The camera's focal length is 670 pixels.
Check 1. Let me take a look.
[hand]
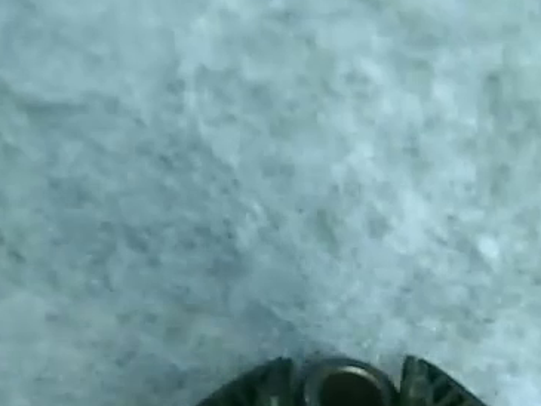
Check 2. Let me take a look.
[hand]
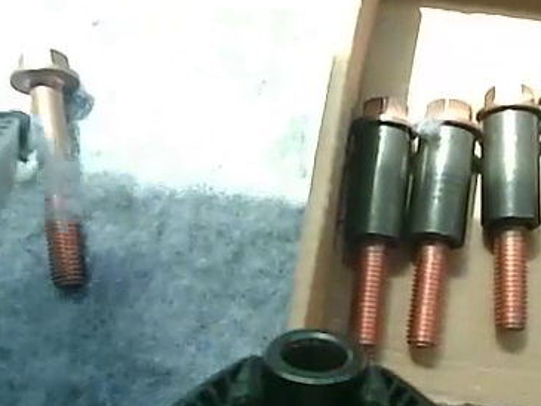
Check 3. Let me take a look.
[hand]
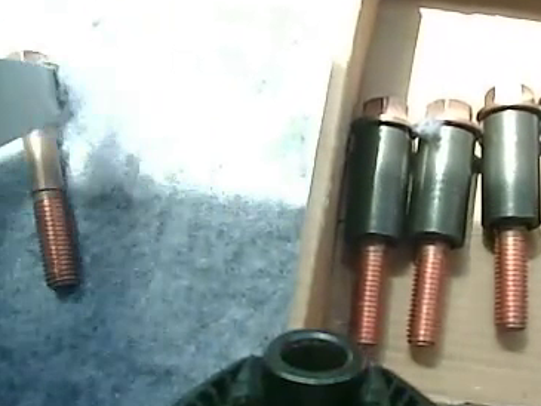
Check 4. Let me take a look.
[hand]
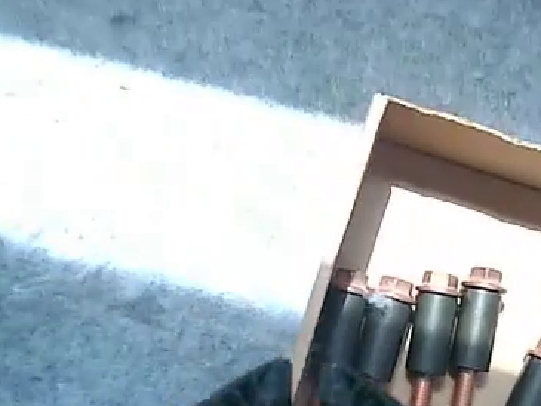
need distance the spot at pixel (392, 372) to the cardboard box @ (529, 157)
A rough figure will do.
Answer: 107 mm
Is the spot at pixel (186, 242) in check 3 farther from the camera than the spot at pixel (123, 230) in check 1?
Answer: Yes
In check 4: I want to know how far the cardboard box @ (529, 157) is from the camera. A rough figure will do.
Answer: 268 mm
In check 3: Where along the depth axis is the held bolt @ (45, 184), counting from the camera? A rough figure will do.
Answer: 211 mm
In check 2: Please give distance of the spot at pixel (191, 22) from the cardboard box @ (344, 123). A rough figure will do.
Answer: 82 mm
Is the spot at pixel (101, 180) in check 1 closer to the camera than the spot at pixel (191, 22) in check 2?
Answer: Yes
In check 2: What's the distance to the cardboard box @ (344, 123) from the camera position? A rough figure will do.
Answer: 181 mm
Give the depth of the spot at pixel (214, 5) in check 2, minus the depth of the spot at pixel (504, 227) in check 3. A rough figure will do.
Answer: 46 mm
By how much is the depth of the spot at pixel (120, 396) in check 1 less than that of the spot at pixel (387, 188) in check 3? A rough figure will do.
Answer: 56 mm
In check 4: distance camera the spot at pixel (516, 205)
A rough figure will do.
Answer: 300 mm
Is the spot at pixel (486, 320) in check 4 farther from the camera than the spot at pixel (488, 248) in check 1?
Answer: Yes
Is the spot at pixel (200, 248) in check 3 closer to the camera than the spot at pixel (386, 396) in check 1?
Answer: No
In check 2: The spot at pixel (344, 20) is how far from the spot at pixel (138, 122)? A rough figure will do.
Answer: 84 mm
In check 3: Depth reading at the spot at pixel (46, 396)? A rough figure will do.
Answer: 200 mm
